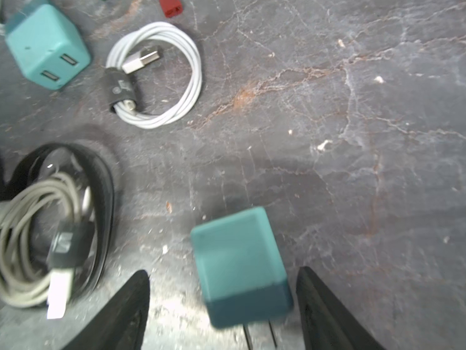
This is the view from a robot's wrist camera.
Operator check: the white coil left or right of TCP?
left
From what the wrist cam shows, up or down to be dead-on the white coil?
up
how much do i slide the jaws over and up or down so they're lined up on the teal adapter
A rough figure will do.
9mm right, 5mm up
How far in front of the end effector tip, along its axis, is the white coil? A rough figure will do.
80mm
